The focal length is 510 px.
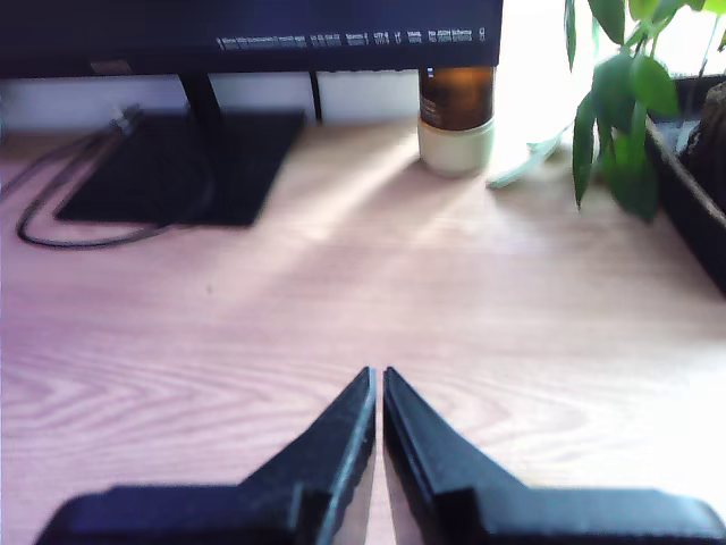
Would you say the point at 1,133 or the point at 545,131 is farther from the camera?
the point at 1,133

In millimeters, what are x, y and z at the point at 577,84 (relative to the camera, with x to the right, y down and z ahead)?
(193, -178, 480)

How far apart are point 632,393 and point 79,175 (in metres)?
0.492

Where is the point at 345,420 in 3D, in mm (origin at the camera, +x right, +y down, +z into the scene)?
(-5, 28, 99)

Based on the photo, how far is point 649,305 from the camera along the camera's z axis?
31.4cm

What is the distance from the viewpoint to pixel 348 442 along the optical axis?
0.299 ft

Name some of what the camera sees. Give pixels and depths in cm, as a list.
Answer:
- amber jar (456, 114): 39.5 cm

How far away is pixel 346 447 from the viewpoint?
89 mm

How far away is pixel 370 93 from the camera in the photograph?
50.4 centimetres

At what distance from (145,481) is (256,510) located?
0.251m

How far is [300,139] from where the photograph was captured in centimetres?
50.1

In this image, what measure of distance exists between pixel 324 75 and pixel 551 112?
0.218m

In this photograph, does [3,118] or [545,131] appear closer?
[545,131]

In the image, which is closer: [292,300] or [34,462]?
[34,462]

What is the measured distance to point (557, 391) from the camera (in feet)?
0.917

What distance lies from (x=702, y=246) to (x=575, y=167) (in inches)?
3.94

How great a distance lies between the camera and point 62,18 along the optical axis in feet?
1.164

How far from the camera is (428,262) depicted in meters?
0.362
